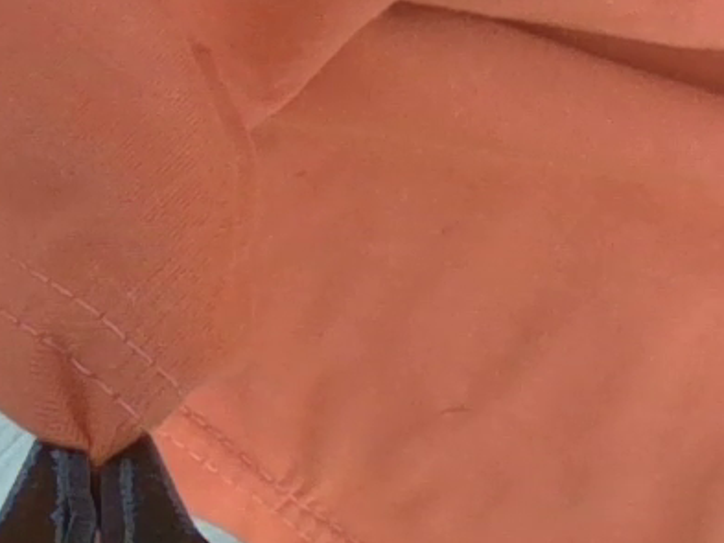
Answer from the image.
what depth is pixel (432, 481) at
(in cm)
22.6cm.

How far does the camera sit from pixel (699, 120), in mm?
202mm.

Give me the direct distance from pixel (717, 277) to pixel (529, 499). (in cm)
5.1cm.

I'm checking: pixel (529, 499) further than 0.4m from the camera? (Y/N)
N.

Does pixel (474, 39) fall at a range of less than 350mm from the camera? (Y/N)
Y.

